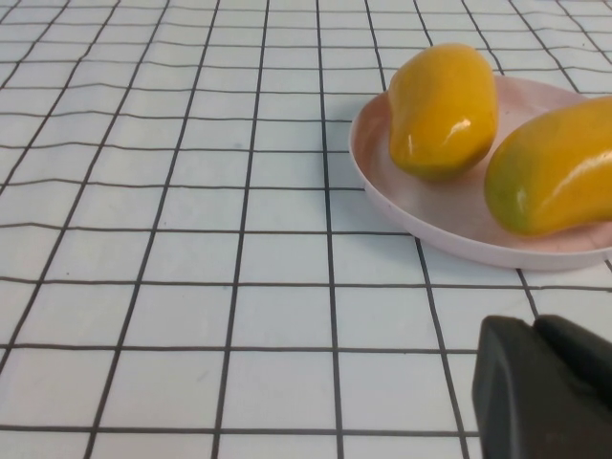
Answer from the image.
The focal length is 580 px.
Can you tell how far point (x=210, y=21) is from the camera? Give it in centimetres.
That's 52.4 cm.
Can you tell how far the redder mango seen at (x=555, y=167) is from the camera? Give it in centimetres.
That's 26.3 cm.
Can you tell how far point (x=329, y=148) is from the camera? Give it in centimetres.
That's 37.2 cm.
